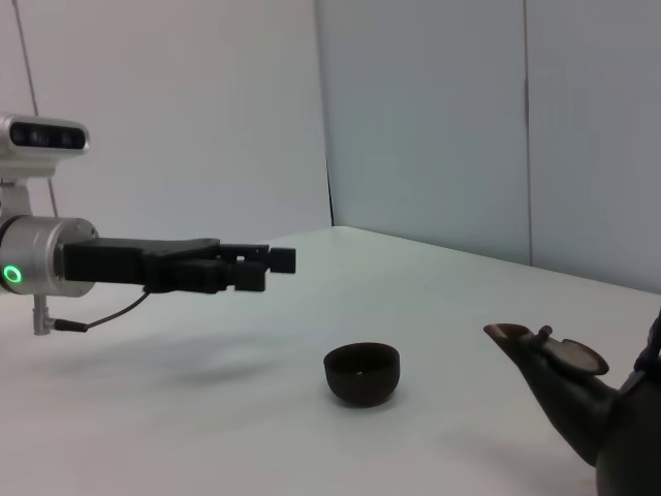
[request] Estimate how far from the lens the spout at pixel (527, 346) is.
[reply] 26.3 centimeters
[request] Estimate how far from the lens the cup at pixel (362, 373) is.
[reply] 40.4 centimeters
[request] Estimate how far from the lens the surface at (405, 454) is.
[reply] 35.6 centimeters
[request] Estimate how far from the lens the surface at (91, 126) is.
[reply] 78.9 centimeters
